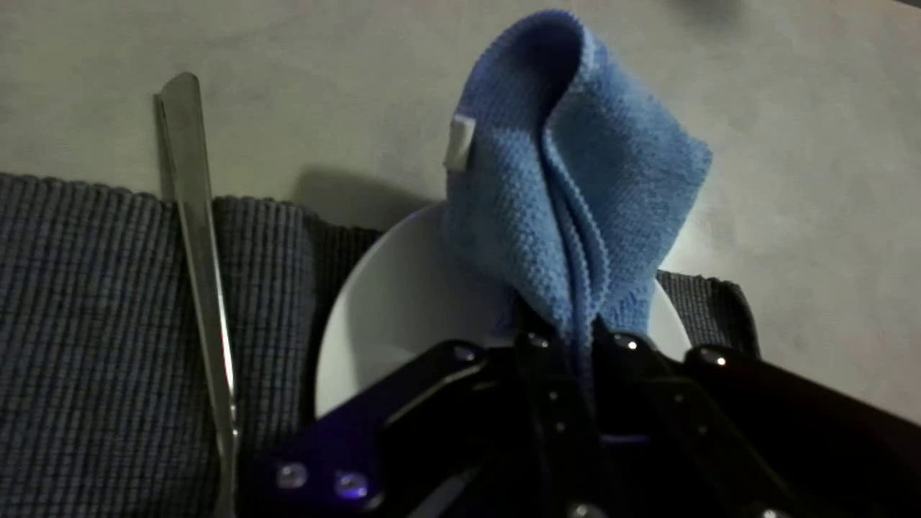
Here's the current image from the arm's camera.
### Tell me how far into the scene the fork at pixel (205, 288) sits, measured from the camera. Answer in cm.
The camera is 15.0 cm from the fork at pixel (205, 288).

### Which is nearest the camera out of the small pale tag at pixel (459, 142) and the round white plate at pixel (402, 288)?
Looks like the small pale tag.

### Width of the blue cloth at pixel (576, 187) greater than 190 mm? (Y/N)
N

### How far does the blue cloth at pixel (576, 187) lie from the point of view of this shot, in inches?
I'd estimate 5.8 in.

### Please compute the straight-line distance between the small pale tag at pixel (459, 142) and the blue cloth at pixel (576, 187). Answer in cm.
About 3.5 cm, straight-line.

